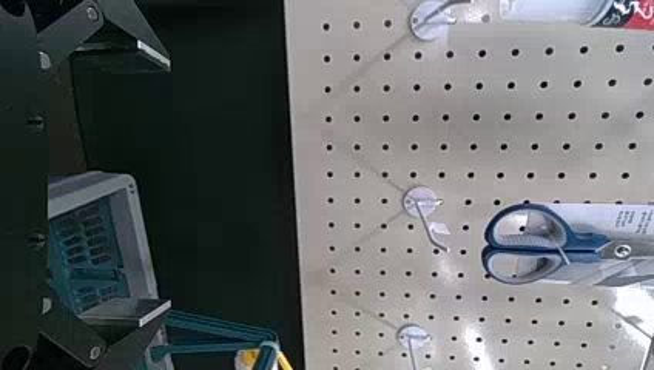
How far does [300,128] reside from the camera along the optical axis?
0.345 metres

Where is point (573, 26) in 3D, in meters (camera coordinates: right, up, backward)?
(0.213, 0.142, -0.291)

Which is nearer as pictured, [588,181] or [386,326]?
[588,181]

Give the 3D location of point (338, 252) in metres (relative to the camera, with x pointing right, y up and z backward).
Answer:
(0.011, -0.072, -0.381)

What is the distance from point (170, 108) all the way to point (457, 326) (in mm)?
414

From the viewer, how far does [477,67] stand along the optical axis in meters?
0.309

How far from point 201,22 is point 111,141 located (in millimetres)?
176

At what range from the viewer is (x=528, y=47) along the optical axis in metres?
0.299

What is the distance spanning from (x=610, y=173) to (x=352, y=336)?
1.072 ft

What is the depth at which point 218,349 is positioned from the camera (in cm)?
29.5

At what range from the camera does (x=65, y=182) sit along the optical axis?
232 millimetres

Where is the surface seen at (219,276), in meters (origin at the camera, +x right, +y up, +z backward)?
(-0.141, -0.113, -0.431)

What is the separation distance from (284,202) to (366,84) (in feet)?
0.528

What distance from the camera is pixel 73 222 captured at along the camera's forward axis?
11.08 inches

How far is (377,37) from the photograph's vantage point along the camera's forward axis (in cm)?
31.2

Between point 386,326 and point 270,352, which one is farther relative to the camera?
point 386,326

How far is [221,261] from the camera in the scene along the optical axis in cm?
42.4

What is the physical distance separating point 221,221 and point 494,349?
360mm

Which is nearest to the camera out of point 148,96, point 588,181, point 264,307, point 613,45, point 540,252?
point 540,252

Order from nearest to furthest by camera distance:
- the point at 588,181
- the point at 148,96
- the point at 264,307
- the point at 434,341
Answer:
the point at 588,181, the point at 148,96, the point at 434,341, the point at 264,307

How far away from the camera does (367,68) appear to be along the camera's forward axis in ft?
1.052

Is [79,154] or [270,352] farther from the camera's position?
[79,154]

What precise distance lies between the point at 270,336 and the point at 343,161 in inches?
7.10
